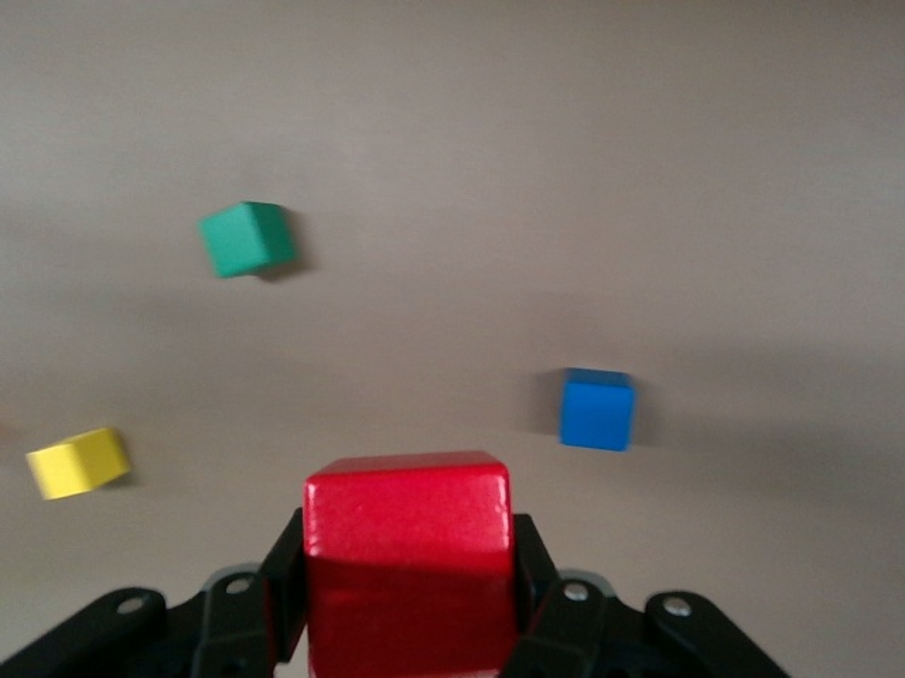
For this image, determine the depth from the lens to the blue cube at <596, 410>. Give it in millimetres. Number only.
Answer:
398
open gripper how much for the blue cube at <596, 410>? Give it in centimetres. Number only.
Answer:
5
